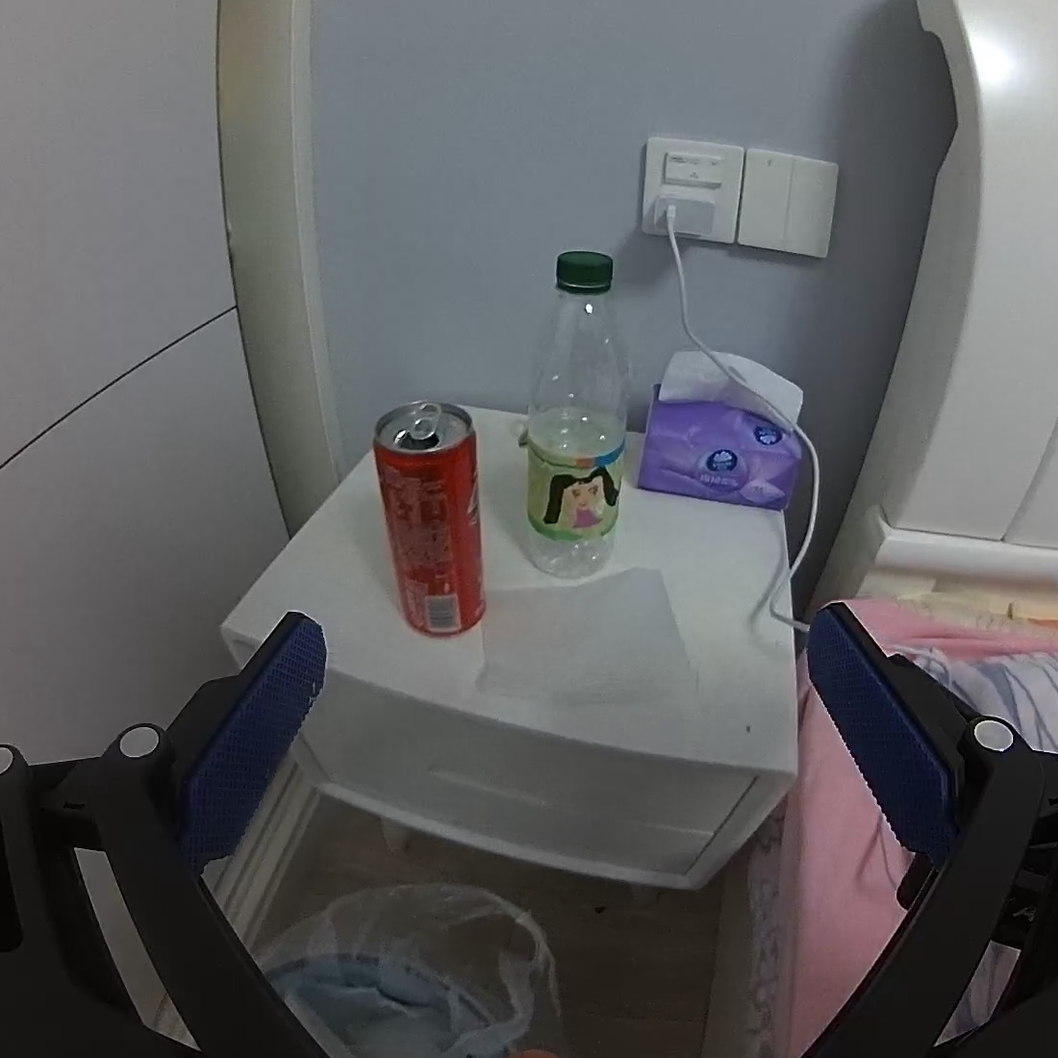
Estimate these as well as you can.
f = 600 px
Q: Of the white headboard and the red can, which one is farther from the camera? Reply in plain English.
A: The white headboard sits farther back.
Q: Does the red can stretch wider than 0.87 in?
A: Yes.
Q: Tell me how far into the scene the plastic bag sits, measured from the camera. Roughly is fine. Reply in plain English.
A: Around 14 in.
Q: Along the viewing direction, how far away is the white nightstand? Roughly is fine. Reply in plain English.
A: It's roughly 14 in from the lens.
